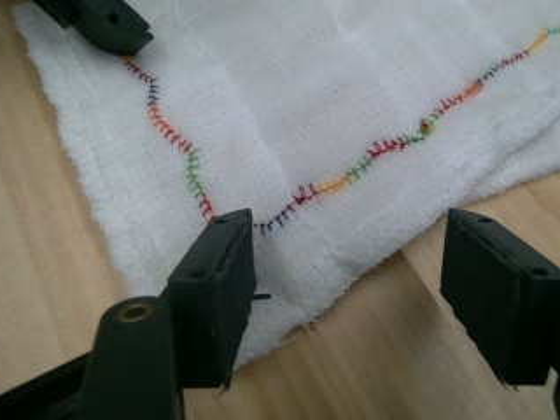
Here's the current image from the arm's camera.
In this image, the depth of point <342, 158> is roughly 12.3 centimeters.
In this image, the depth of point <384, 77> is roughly 13.5 centimeters.
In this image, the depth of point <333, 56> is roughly 13.9 centimeters.
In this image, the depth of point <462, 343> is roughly 10.3 centimeters.
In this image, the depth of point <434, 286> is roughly 11.0 centimeters.
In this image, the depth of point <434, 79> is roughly 13.5 centimeters.
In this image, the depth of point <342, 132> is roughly 12.7 centimeters.
